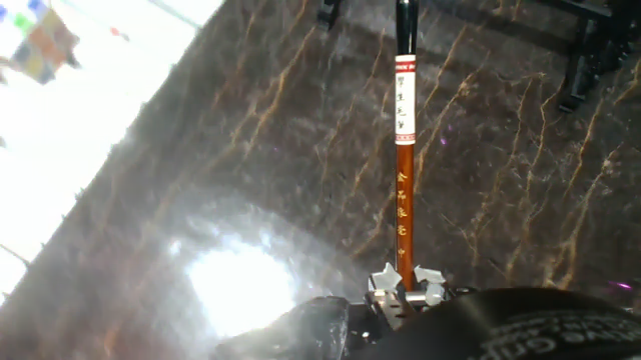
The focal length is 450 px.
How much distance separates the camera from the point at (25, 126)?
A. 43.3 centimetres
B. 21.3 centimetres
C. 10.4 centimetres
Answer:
A. 43.3 centimetres
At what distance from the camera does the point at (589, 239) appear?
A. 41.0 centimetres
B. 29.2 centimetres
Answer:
A. 41.0 centimetres
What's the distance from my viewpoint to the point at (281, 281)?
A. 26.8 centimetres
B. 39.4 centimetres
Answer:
B. 39.4 centimetres
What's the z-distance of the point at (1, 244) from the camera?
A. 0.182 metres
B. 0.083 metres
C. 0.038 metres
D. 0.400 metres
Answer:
D. 0.400 metres
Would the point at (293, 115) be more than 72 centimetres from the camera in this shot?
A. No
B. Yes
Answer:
A. No
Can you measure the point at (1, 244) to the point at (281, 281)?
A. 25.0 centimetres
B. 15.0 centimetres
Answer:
A. 25.0 centimetres
